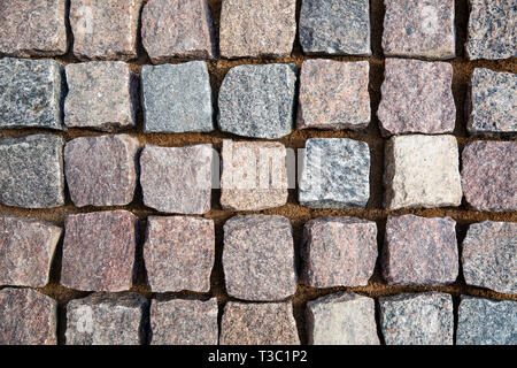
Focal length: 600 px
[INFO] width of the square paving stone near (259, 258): 88mm
